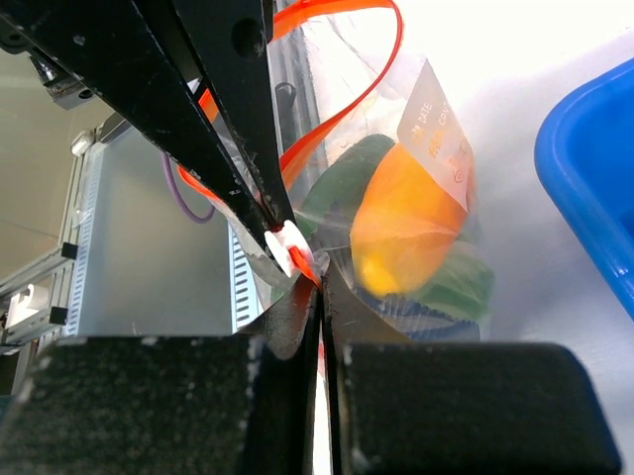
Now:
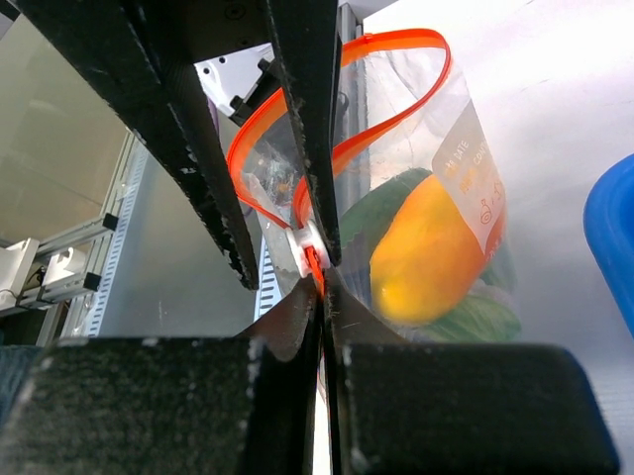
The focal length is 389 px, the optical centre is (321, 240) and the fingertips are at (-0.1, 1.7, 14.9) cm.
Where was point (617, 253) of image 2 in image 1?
[572, 192]
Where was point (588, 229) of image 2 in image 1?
[541, 171]
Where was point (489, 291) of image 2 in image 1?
[463, 247]
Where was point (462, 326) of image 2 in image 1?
[442, 284]
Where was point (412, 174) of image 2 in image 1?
[373, 142]
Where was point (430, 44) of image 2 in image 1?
[376, 3]
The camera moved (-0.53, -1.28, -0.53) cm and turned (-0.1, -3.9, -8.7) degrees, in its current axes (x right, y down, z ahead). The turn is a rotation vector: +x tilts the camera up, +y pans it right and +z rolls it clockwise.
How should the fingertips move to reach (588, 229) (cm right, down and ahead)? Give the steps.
Match in image 1: (541, 171)
Lens distortion: small
Without the rotation = (541, 171) rotated by (0.1, 3.9, 8.7) degrees = (586, 205)
Parallax in y = 205 − 229 = -24 px
Pixels from centre = 205 − 240 = -35 px
Depth = (focal length × move down − pixels from centre × move ahead) ÷ parallax = (389 × (-1.28) − (-35) × (-0.53)) ÷ (-24) = (-497.92 − 18.55) ÷ (-24) = -516.47 ÷ (-24) = 21.5 cm
Right of the camera ≈ 15.0 cm
Down from the camera ≈ -0.6 cm
Offset = (right, down, depth) − fingertips = (15.0, -0.6, 21.5) − (-0.1, 1.7, 14.9) = (15.1, -2.3, 6.6) cm
Between the fingers? no
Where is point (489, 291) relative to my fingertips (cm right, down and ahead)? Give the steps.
Match in image 1: (463, 247)
Lens distortion: small
Without the rotation = (463, 247) rotated by (0.1, 3.9, 8.7) degrees = (491, 271)
Parallax in y = 271 − 291 = -20 px
Pixels from centre = 271 − 240 = 31 px
Depth = (focal length × move down − pixels from centre × move ahead) ÷ parallax = (389 × (-1.28) − 31 × (-0.53)) ÷ (-20) = (-497.92 − (-16.43)) ÷ (-20) = -481.49 ÷ (-20) = 24.1 cm
Right of the camera = (x − centre x) × depth ÷ focal length = (489 − 321) × 24.1 ÷ 389 = 10.4 cm
Down from the camera = (y − centre y) × depth ÷ focal length = (291 − 240) × 24.1 ÷ 389 = 3.2 cm
Offset = (right, down, depth) − fingertips = (10.4, 3.2, 24.1) − (-0.1, 1.7, 14.9) = (10.5, 1.5, 9.2) cm
Between the fingers? no
